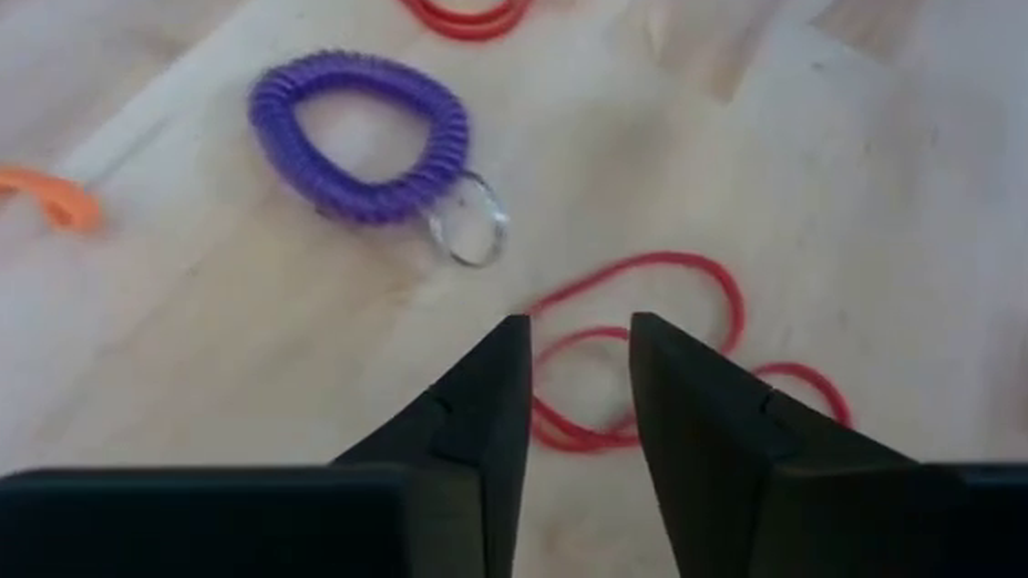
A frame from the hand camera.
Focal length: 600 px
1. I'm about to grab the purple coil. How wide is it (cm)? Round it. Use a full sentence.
To fit around the purple coil, the fingers should spread 5 cm.
